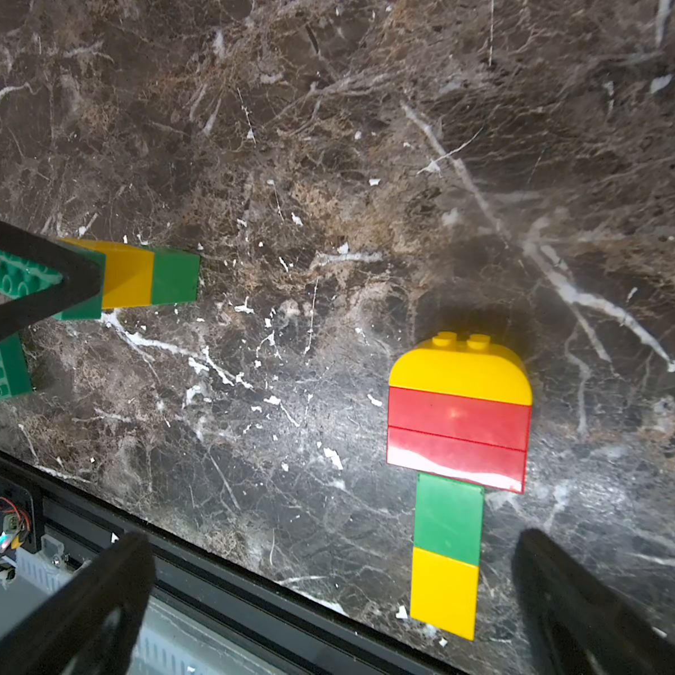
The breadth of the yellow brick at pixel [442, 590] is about 3cm.
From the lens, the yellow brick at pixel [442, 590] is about 19cm away.
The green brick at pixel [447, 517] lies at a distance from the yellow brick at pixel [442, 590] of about 4cm.
